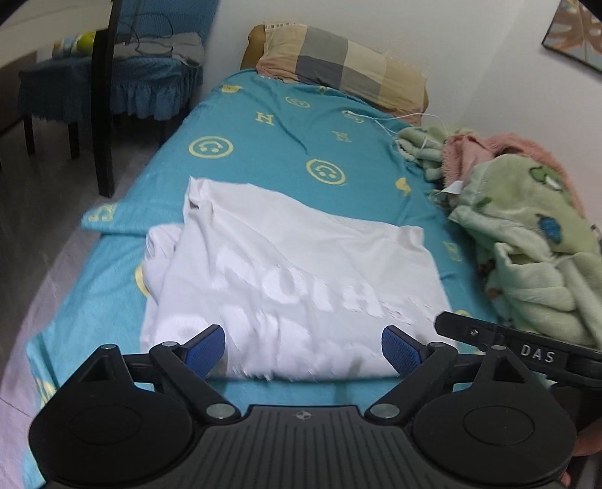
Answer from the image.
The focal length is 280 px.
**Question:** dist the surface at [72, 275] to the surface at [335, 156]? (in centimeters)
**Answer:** 74.2 centimetres.

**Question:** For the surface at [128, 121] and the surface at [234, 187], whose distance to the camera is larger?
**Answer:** The surface at [128, 121].

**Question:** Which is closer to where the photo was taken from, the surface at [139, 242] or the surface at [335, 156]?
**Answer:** The surface at [139, 242].

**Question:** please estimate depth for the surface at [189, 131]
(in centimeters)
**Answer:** 45.9 centimetres.

